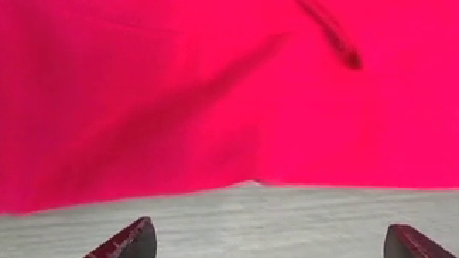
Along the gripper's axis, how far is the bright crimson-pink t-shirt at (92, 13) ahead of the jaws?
About 3.1 in.
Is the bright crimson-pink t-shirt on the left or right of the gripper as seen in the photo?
Left.
